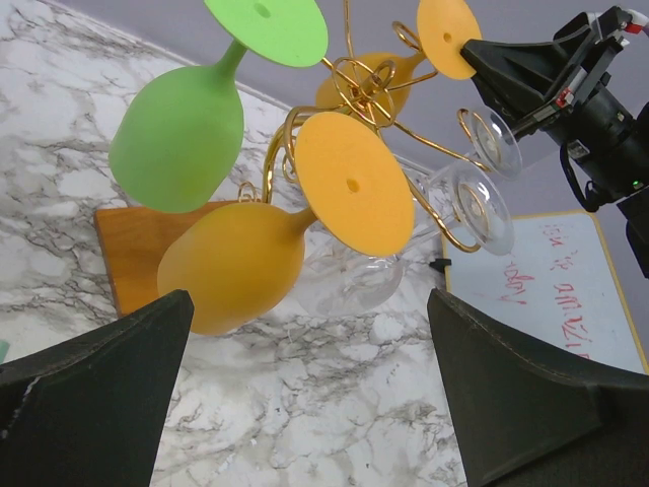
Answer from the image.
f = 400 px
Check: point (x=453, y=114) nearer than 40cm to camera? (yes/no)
no
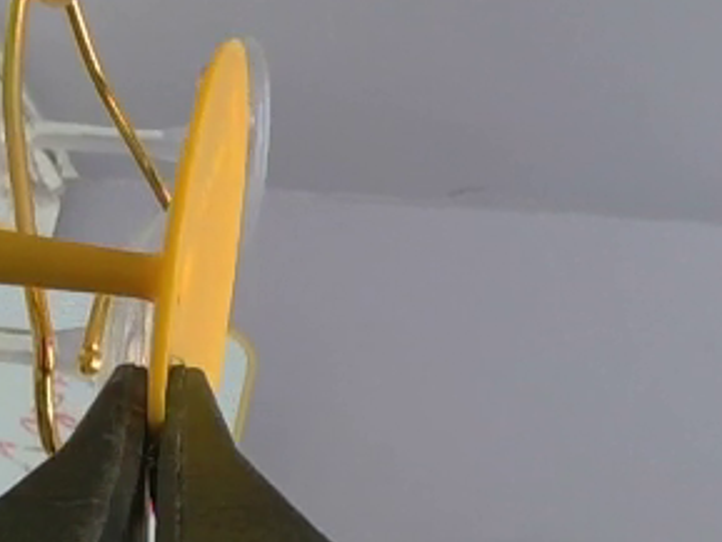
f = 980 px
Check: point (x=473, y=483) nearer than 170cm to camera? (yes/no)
yes
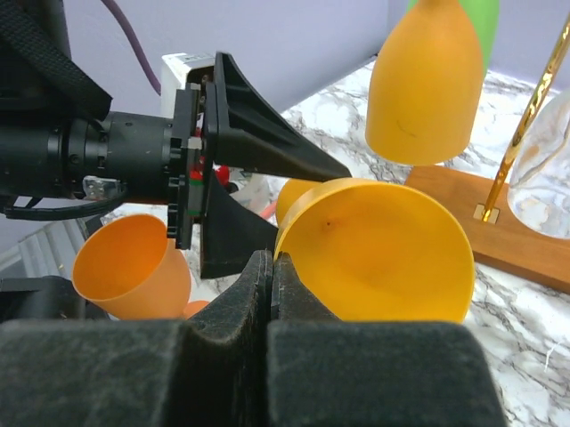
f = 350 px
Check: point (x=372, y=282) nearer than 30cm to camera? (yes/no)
yes
